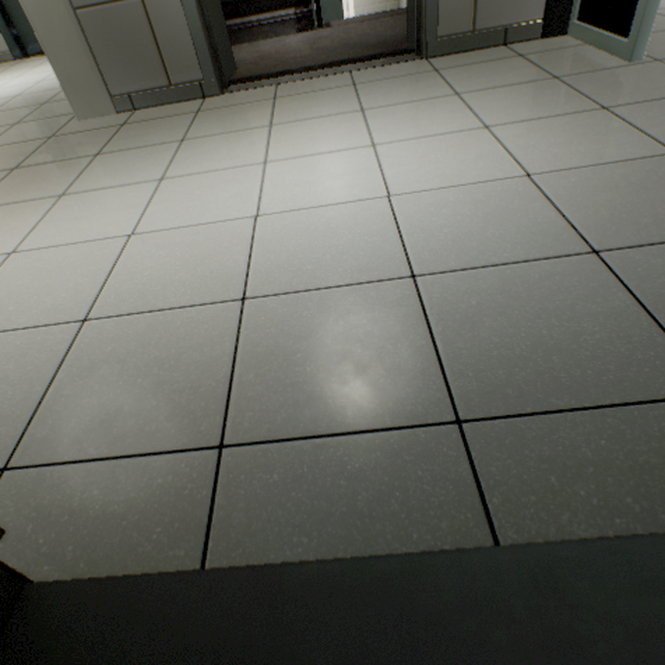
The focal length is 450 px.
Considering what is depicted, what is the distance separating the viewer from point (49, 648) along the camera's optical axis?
2.27ft

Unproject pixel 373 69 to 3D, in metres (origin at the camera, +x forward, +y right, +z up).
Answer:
(2.93, 0.27, 1.75)

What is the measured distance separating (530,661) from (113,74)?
3561 millimetres

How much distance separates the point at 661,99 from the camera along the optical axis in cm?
195

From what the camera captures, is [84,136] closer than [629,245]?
No

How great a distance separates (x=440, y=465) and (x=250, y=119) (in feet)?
7.63

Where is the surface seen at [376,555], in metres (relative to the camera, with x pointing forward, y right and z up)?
(0.74, 0.07, -0.36)

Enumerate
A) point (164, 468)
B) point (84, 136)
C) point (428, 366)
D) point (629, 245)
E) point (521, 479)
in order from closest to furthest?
point (521, 479), point (164, 468), point (428, 366), point (629, 245), point (84, 136)

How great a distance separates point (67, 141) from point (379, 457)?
2.91 m

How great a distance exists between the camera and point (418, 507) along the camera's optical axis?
2.67 feet

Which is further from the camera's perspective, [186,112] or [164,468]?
[186,112]

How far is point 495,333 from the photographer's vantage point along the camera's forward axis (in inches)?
43.1

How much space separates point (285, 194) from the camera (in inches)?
69.9

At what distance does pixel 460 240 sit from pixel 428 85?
5.24 ft

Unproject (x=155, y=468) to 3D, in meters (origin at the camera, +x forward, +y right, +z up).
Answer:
(0.93, -0.37, -0.29)

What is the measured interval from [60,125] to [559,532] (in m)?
3.68

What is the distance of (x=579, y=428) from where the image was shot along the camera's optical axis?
2.92 ft

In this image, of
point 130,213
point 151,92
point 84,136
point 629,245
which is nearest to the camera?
point 629,245

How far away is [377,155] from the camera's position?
193 centimetres

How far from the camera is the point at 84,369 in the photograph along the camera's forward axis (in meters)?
1.18

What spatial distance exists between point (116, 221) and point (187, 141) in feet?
2.76

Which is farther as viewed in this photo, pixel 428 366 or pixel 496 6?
pixel 496 6

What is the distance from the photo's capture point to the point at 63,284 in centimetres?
151
